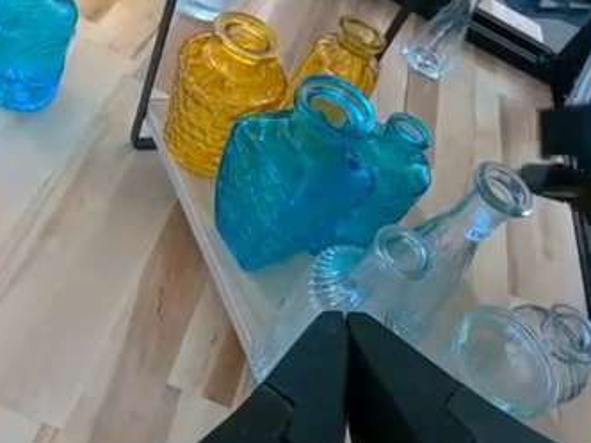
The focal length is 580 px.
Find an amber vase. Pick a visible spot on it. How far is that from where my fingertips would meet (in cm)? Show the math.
Where the fingertips would meet: pixel (351, 339), depth ≈ 11.0 cm
Amber vase: pixel (228, 88), depth ≈ 35.4 cm
Forward = object depth - fingertip depth = 35.4 - 11.0 = 24.4 cm
Right of the fingertips ≈ -5.2 cm
Down from the fingertips ≈ -11.1 cm
Total distance = √(forward² + right² + down²) = √(24.4² + (-5.2)² + (-11.1)²) = 27.3 cm
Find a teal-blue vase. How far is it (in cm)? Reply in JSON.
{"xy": [22, 9], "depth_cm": 37.5}
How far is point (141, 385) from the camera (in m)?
0.354
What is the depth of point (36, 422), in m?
0.319
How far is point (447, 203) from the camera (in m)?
0.579
